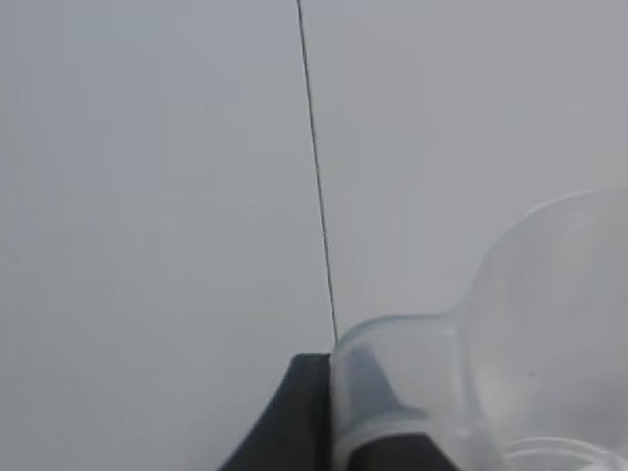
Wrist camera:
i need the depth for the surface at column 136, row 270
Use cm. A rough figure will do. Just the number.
46
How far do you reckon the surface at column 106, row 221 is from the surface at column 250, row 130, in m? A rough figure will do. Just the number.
0.11
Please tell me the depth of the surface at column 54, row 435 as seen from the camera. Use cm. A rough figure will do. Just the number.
45
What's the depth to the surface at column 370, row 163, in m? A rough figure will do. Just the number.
0.51
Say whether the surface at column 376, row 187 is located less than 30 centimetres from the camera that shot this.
No.
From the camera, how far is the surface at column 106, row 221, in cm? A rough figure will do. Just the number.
44
